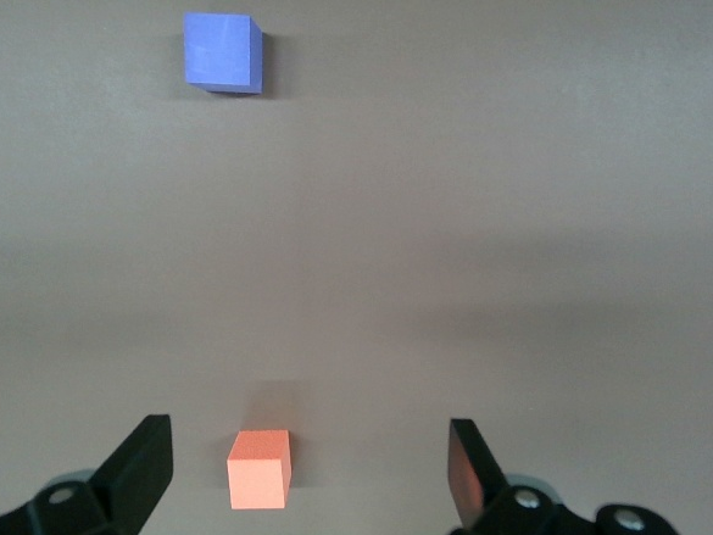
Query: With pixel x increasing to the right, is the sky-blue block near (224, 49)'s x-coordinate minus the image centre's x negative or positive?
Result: Negative.
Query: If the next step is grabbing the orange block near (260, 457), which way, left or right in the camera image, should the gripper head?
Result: Left.
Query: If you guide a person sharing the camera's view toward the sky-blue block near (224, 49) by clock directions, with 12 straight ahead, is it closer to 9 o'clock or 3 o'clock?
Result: 9 o'clock.
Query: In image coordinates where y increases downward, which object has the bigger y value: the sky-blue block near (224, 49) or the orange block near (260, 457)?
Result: The orange block.
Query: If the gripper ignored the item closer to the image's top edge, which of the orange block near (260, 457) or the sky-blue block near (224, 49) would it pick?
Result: The orange block.
